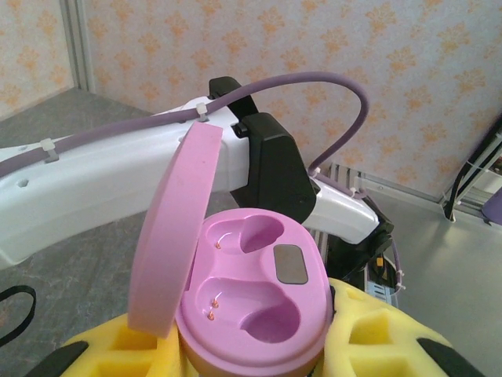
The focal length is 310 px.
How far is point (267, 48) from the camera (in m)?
0.690
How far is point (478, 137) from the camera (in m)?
0.678
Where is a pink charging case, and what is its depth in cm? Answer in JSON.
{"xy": [239, 276], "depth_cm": 8.2}
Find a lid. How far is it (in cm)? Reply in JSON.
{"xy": [176, 212], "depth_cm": 5.4}
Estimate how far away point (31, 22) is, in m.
0.677
